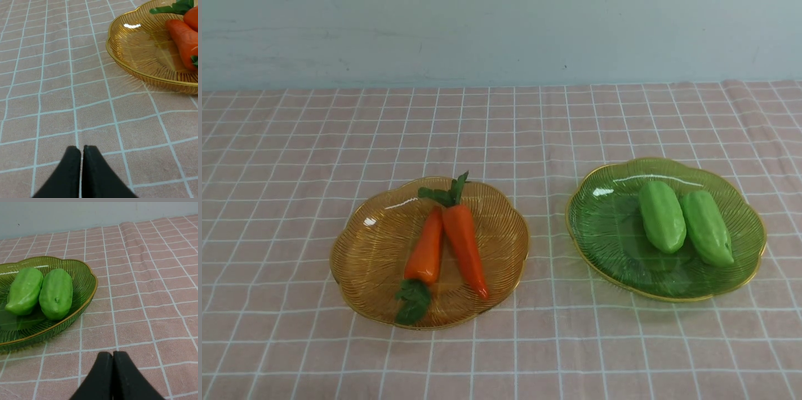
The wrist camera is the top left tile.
Question: which one is more distant the amber plate at [140, 62] or the spot at [141, 104]
Reply in plain English.
Answer: That would be the amber plate at [140, 62].

Question: Checking: how far is the spot at [41, 15] from my camera right now? No need to be exact. Reply in plain English.
Answer: The spot at [41, 15] sits about 22 in away.

Question: Looking at this photo, is the spot at [28, 118] farther from the camera than the spot at [19, 167]?
Answer: yes

